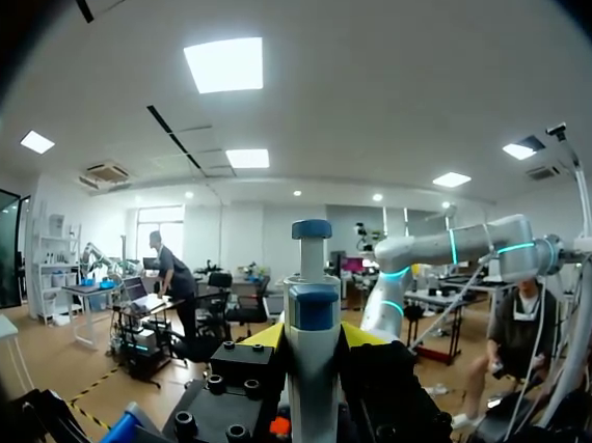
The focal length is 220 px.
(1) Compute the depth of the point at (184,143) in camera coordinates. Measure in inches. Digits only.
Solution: 98.8
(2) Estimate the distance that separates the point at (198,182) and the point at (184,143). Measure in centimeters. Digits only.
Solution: 129.2
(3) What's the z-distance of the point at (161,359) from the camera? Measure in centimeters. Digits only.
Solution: 178.8
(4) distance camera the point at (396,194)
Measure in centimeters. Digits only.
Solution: 449.0
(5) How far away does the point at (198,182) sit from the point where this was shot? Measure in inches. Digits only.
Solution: 146.7
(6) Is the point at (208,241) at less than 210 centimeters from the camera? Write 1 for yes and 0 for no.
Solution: 0
